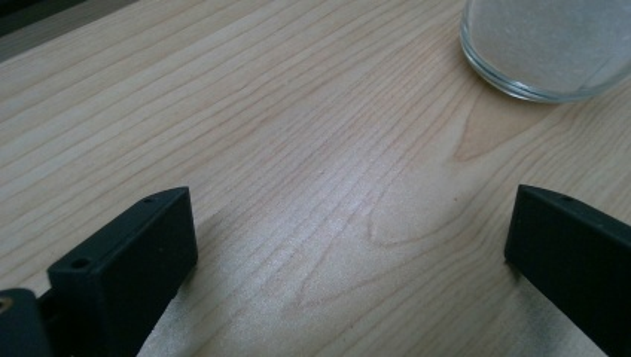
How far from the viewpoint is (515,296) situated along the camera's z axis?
102mm

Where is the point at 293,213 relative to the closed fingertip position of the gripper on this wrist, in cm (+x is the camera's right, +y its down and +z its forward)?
(-1.7, 0.5, 0.3)

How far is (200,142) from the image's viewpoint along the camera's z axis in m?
0.131

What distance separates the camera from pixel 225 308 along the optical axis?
10.1cm

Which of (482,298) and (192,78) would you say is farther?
(192,78)

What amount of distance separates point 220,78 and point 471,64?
11.8cm

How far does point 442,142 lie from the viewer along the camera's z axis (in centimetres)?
13.4

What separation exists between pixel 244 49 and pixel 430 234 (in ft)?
0.392

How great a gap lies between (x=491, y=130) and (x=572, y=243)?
0.248 feet

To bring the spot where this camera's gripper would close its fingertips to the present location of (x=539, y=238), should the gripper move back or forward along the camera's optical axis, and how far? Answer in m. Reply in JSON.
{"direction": "back", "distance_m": 0.032}

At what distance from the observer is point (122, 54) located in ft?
0.509

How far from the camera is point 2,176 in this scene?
12.2 cm

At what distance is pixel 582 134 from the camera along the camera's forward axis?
5.42 inches

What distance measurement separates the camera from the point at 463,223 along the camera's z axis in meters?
0.118

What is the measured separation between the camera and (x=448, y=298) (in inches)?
4.16

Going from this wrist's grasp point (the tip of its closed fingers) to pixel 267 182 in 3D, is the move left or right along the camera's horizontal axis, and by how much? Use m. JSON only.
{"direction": "left", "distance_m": 0.028}

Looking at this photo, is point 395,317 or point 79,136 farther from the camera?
point 79,136

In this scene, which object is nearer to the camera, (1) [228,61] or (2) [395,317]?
(2) [395,317]

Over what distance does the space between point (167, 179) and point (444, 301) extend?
10.8 cm

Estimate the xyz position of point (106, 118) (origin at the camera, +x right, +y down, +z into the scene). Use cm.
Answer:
(-8.9, -2.6, 13.7)

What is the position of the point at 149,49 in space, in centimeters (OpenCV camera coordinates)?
(-8.1, -6.3, 15.6)

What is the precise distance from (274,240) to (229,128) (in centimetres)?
5.2

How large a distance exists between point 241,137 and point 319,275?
0.063 m

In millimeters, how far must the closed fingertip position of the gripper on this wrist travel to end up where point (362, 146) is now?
28

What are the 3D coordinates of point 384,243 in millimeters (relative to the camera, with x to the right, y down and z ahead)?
(24, 23, 113)
